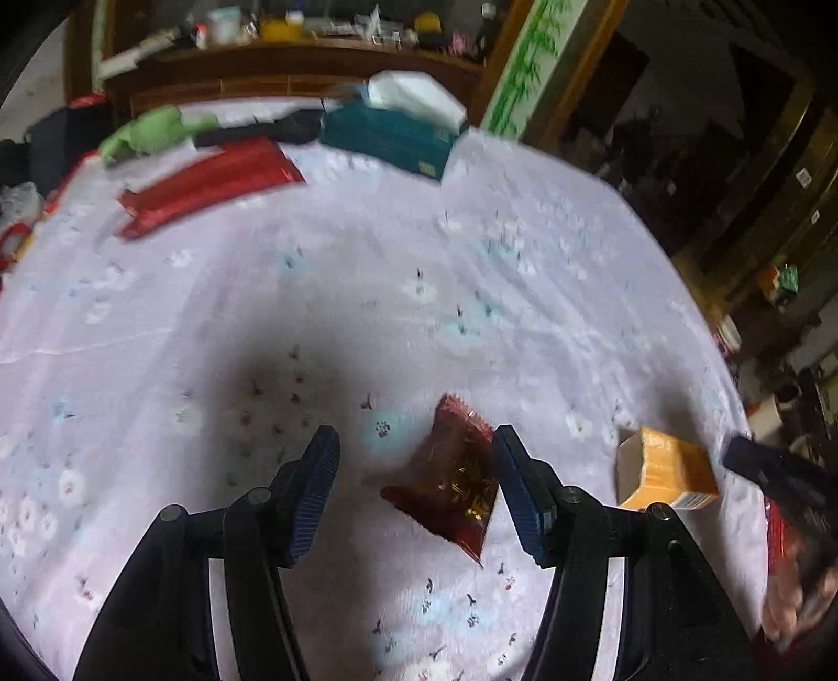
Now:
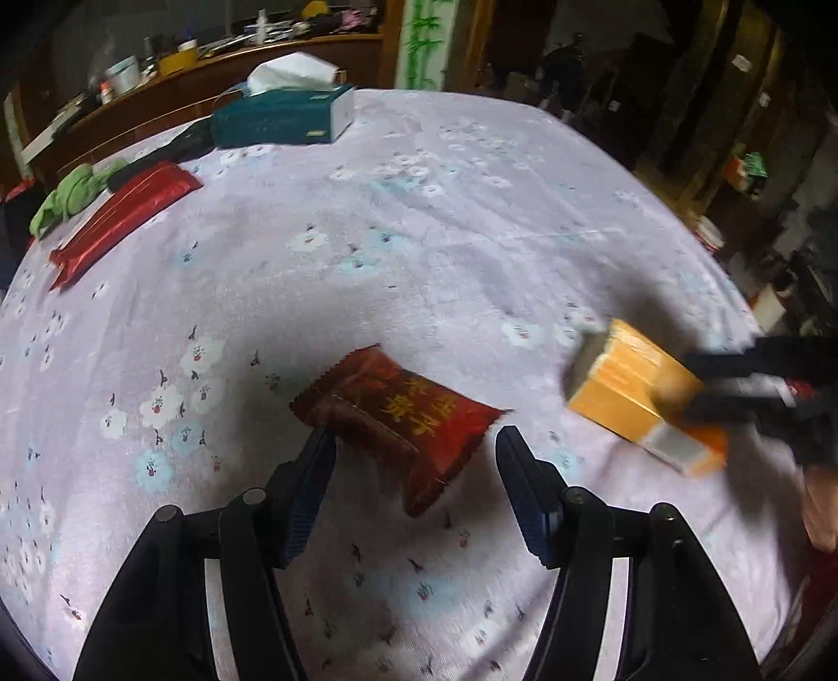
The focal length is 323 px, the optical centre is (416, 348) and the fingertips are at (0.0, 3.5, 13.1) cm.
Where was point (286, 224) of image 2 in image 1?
[397, 263]
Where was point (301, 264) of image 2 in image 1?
[413, 315]
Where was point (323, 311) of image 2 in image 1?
[433, 372]
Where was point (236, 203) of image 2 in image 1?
[345, 219]
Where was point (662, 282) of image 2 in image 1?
[688, 397]
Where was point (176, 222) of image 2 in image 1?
[276, 214]
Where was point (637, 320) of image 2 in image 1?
[663, 430]
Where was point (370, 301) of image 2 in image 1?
[473, 372]
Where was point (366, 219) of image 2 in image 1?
[472, 284]
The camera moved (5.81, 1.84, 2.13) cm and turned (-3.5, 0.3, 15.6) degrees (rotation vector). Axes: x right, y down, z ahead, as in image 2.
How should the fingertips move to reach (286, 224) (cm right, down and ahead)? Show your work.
Same point in image 1: (397, 263)
Lens distortion: too large to triangulate
Depth by eye ≈ 19.9 cm
Right of the camera ≈ -9.0 cm
Down from the camera ≈ -8.6 cm
Offset = (right, down, depth) - fingertips = (-9.0, -8.6, 19.9) - (0.0, 3.5, 13.1) = (-9.0, -12.1, 6.8) cm
Between the fingers? no
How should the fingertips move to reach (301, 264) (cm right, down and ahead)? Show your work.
Same point in image 1: (413, 315)
Lens distortion: too large to triangulate
Depth by eye ≈ 18.1 cm
Right of the camera ≈ -6.9 cm
Down from the camera ≈ -5.0 cm
Offset = (right, down, depth) - fingertips = (-6.9, -5.0, 18.1) - (0.0, 3.5, 13.1) = (-6.9, -8.5, 5.0) cm
Between the fingers? no
